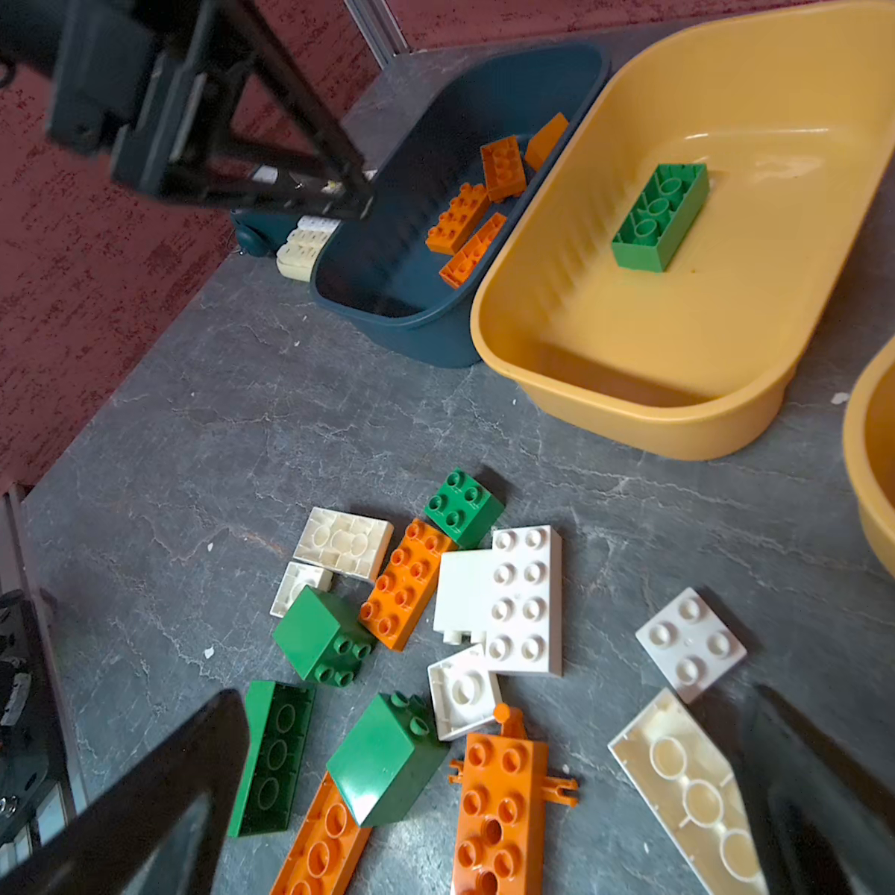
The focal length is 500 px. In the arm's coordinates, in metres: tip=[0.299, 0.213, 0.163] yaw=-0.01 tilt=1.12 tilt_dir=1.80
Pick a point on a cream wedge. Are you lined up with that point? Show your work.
Cream wedge: at (684, 782)
Spot straight below the gripper: (631, 769)
Offset right in the image ~ 0.017 m
Offset up in the image ~ -0.004 m
Image right, in the arm's axes = (cos(yaw), sin(yaw)) = (cos(-0.01), sin(-0.01)) = (1.000, -0.010)
Image up, in the arm's axes = (-sin(yaw), cos(yaw)) = (0.010, 1.000)
Move = offset right * image right + offset up * image up = 0.017 * (1.000, -0.010) + (-0.004) * (0.010, 1.000) = (0.017, -0.004) m
Goal = tip + move = (0.299, 0.213) + (0.017, -0.004) = (0.316, 0.209) m
Distance to move = sqrt(0.017**2 + (-0.004)**2) = 0.017 m
Lined up (within 0.02 m)? 0.017 < 0.02, so yes
